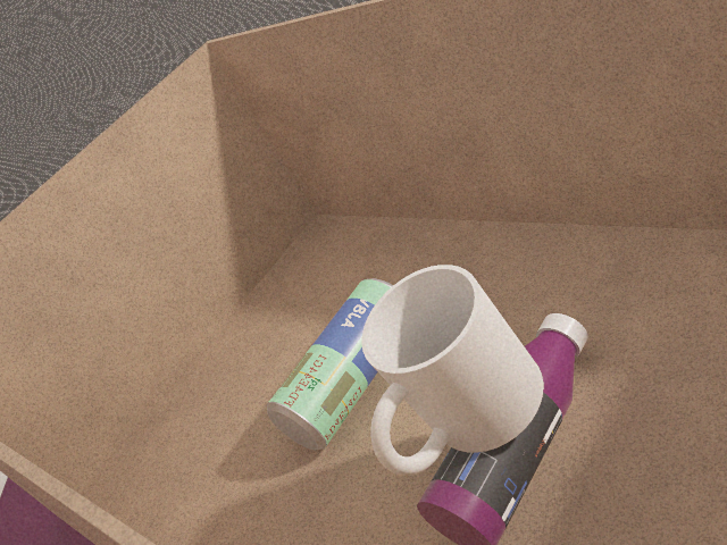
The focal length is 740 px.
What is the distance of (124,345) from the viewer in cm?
66.5

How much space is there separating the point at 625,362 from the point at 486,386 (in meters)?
0.14

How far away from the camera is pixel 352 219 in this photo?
774mm

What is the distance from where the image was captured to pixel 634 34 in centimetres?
45.1

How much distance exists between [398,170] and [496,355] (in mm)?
329

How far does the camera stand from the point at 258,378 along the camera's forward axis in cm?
64.7

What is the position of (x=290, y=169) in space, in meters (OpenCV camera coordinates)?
(-0.078, -0.109, 0.783)

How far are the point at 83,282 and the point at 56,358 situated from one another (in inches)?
2.68

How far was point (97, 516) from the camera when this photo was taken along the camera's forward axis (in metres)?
0.26

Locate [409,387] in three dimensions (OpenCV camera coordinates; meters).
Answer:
(0.024, 0.060, 0.382)

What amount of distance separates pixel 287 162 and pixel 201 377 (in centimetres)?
24.2

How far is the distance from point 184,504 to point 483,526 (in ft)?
0.89

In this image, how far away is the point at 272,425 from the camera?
0.59 m

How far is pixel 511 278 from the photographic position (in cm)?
58.8

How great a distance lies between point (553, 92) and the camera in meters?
0.52

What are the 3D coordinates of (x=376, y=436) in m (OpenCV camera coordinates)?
(0.007, 0.084, 0.376)

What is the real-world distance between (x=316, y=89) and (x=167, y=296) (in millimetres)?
238

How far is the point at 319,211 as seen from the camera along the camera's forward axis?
81.2 cm
